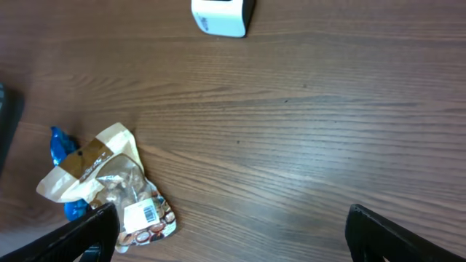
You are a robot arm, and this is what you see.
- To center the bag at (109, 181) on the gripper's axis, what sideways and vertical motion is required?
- left 19.6 cm, then down 16.0 cm
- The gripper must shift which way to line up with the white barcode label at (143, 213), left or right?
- left
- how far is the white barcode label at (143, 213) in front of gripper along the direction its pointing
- 19.9 cm
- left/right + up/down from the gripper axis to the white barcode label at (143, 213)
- left 13.5 cm, then down 19.3 cm
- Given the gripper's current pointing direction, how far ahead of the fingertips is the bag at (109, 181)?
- 23.4 cm
